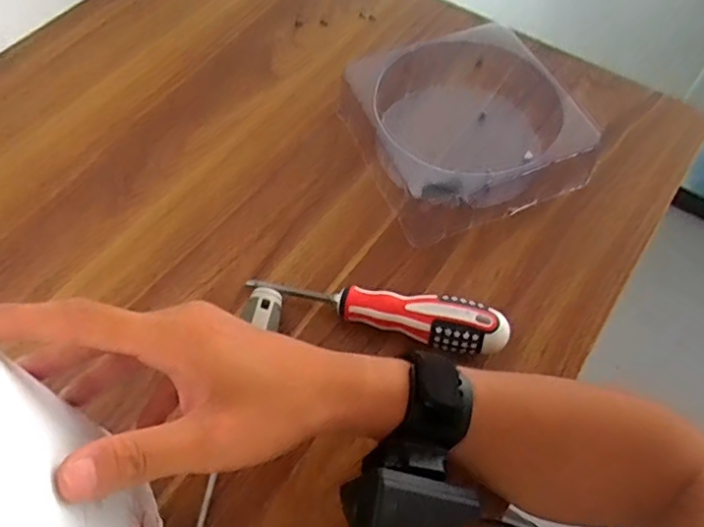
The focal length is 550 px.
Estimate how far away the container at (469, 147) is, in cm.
47.7
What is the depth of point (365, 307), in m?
0.371
